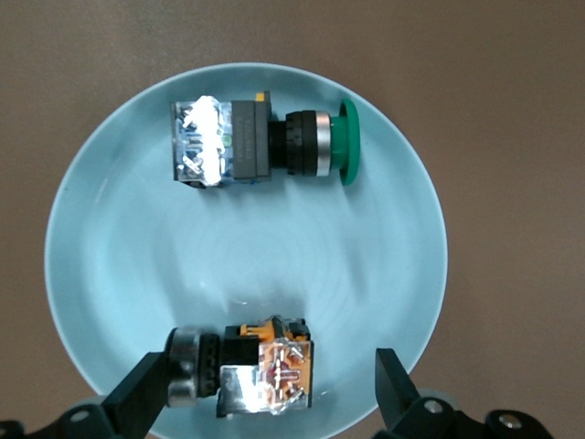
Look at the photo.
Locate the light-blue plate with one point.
column 91, row 229
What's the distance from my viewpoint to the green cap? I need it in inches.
5.8 in
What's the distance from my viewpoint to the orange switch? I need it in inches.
6.0 in
